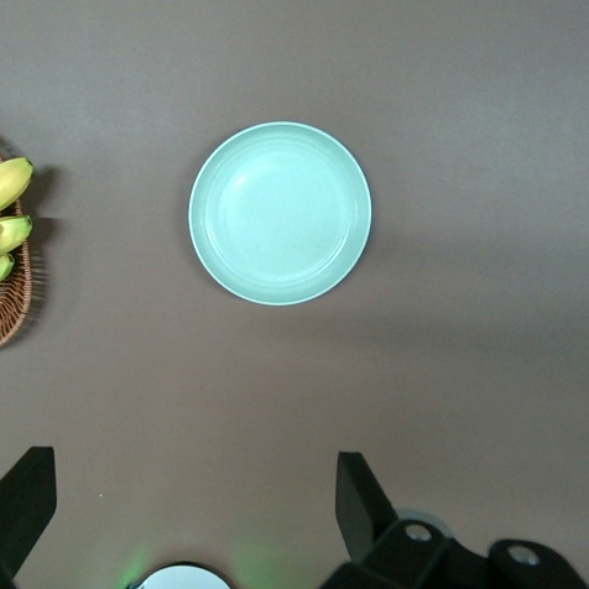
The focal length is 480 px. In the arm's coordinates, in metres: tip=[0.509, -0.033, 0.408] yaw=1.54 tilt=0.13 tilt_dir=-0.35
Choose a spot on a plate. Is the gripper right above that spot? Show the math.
Plate: at (280, 213)
Going straight down, the gripper lands at: (231, 276)
Offset right in the image ≈ 0.056 m
Offset up in the image ≈ 0.071 m
Image right, in the arm's axes = (cos(yaw), sin(yaw)) = (cos(1.54), sin(1.54)) = (0.031, 1.000)
Image up, in the arm's axes = (-sin(yaw), cos(yaw)) = (-1.000, 0.031)
Move = offset right × image right + offset up × image up = 0.056 × (0.031, 1.000) + 0.071 × (-1.000, 0.031) = (-0.069, 0.058) m
Target = tip + move = (0.509, -0.033) + (-0.069, 0.058) = (0.440, 0.025) m
Length of the move = √((-0.069)² + 0.058²) = 0.090 m
Lined up (within 0.02 m)? 0.090 ≥ 0.02, so no
